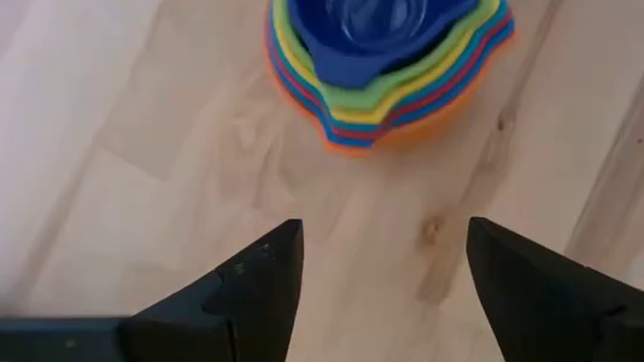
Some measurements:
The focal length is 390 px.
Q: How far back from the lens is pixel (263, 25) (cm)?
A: Around 20.3 cm
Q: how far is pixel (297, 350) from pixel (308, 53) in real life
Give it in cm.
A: Around 13.3 cm
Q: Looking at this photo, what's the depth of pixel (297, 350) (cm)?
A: Around 18.5 cm
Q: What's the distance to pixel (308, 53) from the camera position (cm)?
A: Around 14.0 cm
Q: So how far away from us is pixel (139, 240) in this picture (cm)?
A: Around 21.2 cm
